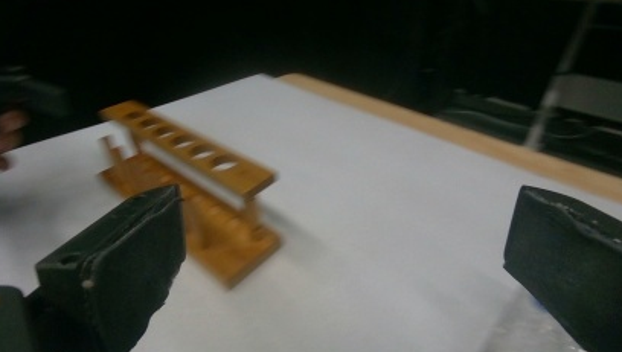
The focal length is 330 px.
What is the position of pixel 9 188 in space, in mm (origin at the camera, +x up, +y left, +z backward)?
(-15, 357, -390)

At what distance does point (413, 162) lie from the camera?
434mm

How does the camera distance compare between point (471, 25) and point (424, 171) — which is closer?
point (424, 171)

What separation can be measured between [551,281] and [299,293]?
0.22 metres

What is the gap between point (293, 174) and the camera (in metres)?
0.41

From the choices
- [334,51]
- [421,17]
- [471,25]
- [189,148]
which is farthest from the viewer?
[471,25]

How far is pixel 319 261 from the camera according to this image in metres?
0.30

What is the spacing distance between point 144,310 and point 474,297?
10.65 inches

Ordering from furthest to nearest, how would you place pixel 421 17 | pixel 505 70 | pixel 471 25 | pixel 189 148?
pixel 505 70, pixel 471 25, pixel 421 17, pixel 189 148

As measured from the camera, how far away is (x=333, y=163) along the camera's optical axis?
43.3 centimetres

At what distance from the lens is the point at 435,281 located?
28.2cm

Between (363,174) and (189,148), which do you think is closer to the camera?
(189,148)

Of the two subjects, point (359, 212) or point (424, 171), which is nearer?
point (359, 212)

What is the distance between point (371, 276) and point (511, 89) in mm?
2094

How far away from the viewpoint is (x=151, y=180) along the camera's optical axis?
299 mm

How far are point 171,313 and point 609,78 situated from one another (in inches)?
70.63

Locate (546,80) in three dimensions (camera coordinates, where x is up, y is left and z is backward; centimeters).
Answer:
(53.2, -130.3, -182.4)

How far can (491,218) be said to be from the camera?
0.34 metres

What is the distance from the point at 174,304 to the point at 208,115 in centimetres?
36.1

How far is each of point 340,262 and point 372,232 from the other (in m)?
0.05

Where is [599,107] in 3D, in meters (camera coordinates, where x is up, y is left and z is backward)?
(0.290, -1.221, -1.393)

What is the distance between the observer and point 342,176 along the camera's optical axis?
1.344ft

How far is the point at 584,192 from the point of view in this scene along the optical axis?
1.247 ft
